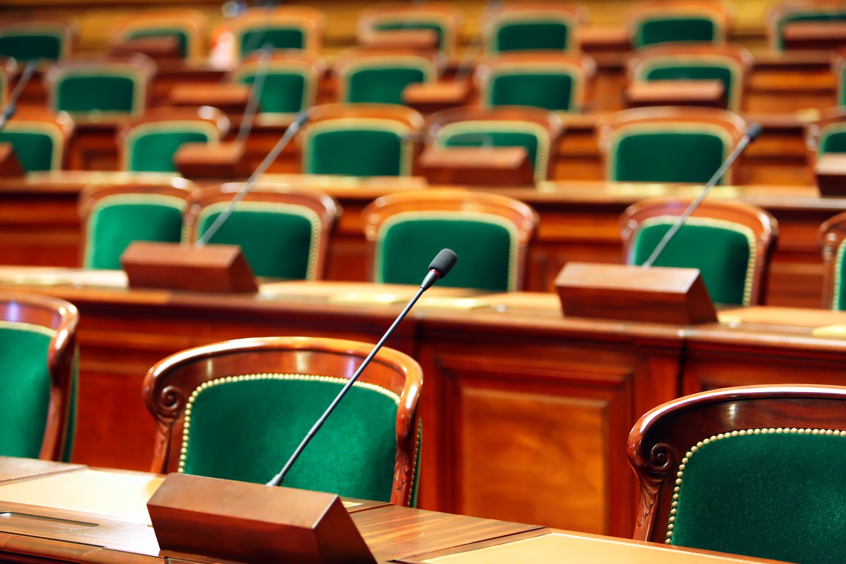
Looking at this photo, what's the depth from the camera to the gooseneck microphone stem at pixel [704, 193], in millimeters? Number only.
3539
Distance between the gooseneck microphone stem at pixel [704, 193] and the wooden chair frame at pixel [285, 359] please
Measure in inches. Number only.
49.0
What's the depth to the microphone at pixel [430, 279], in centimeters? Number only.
243.4
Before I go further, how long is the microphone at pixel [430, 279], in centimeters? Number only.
46.9
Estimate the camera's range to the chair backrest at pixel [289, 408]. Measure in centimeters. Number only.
274.6
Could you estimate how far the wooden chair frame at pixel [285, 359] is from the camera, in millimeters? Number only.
2761
